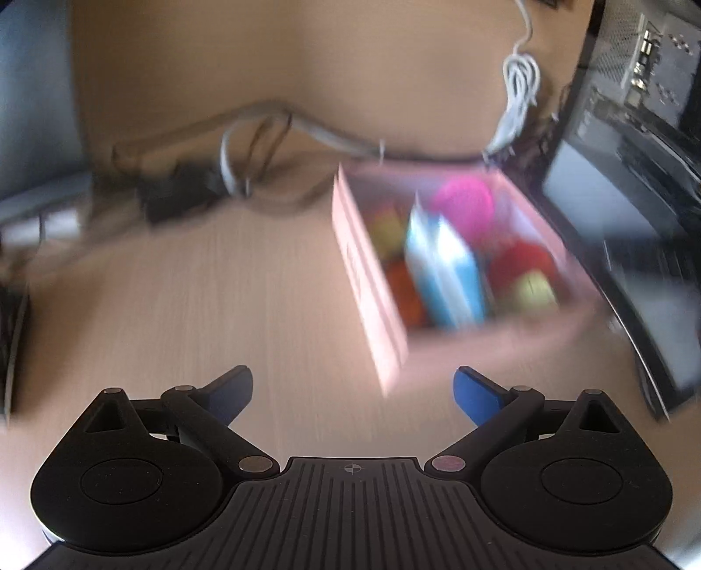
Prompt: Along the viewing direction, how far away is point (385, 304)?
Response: Roughly 210 mm.

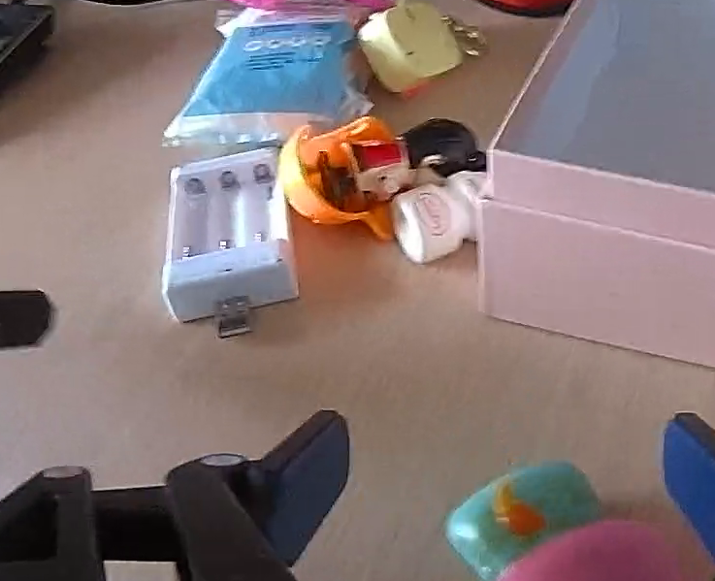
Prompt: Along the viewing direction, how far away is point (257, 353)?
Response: Roughly 246 mm.

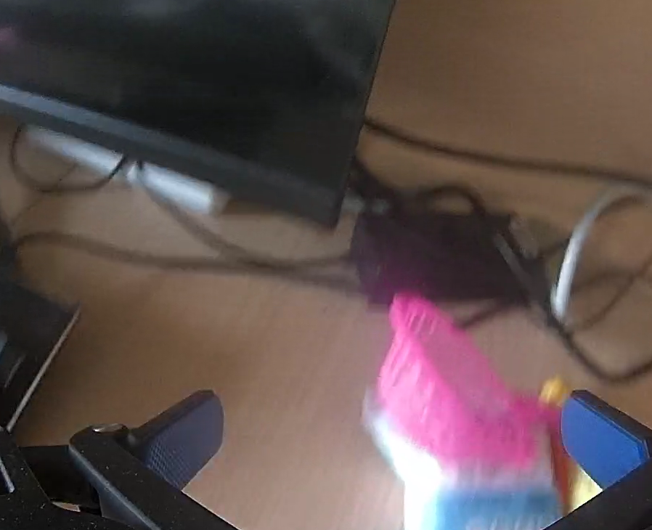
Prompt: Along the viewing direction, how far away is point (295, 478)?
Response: Roughly 233 mm.

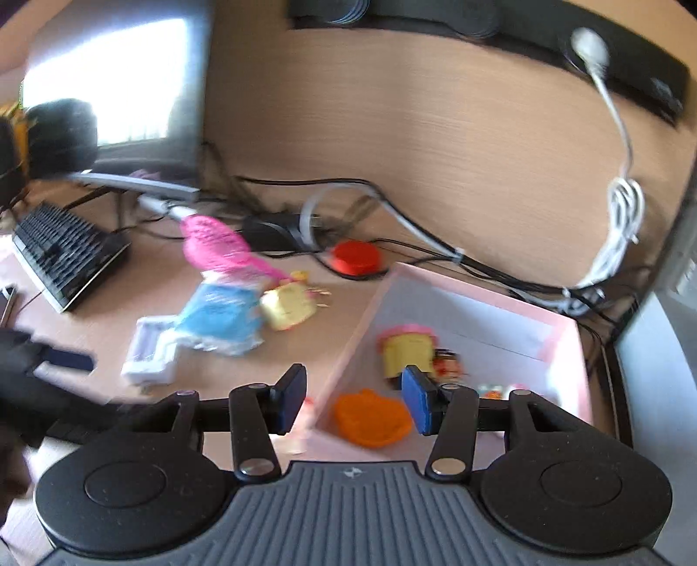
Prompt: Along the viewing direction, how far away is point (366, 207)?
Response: Roughly 424 mm.

